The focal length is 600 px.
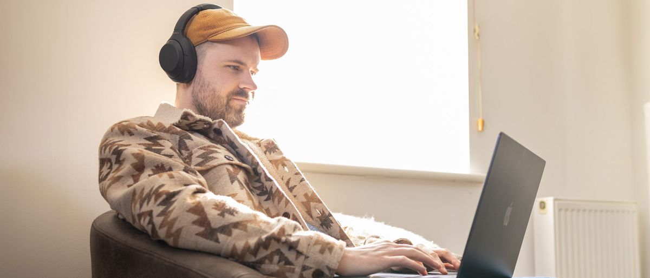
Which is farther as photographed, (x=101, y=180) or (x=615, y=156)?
(x=615, y=156)

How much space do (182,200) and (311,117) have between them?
1410 millimetres

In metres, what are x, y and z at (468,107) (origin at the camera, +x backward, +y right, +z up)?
(-2.63, 0.63, 0.14)

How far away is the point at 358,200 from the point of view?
7.42 ft

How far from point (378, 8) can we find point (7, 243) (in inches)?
66.5

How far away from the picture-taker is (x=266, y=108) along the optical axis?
2.29m

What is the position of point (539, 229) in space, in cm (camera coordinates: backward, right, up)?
(-264, 95, -40)

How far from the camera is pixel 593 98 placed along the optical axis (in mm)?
2914

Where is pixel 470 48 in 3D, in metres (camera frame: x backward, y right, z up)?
(-2.66, 0.65, 0.41)

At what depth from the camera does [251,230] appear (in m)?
0.98

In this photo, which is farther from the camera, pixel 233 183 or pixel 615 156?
pixel 615 156

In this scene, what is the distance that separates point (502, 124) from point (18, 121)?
6.42ft

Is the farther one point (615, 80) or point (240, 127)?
point (615, 80)

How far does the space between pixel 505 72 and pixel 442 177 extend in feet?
2.11

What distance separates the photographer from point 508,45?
9.05 ft

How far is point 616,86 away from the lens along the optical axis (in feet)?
9.77

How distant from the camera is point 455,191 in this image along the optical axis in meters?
2.50

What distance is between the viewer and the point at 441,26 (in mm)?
2701

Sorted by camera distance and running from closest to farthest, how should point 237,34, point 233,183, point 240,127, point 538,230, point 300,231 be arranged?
point 300,231 → point 233,183 → point 237,34 → point 240,127 → point 538,230

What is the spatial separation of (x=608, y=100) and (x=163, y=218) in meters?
2.59

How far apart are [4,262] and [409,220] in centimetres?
145

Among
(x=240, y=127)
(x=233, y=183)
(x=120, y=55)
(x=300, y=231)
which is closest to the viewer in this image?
(x=300, y=231)

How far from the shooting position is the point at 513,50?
109 inches
